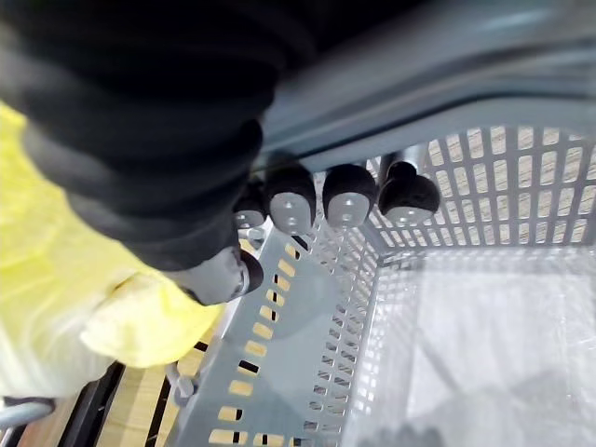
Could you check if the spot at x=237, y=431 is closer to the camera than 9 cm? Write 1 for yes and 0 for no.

0

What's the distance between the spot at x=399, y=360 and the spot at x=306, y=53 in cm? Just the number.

33.1

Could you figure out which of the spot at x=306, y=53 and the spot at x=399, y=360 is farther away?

spot at x=399, y=360

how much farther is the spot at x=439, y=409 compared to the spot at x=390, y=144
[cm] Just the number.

20.2

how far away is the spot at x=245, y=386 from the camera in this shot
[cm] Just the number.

20.5

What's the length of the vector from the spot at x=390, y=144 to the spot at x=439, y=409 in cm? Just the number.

31.0

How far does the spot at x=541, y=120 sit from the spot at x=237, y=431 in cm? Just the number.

23.1

